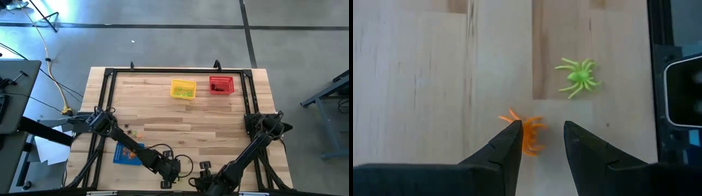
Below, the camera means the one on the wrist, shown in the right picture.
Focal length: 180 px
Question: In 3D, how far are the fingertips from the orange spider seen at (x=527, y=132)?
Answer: It measures 0.013 m.

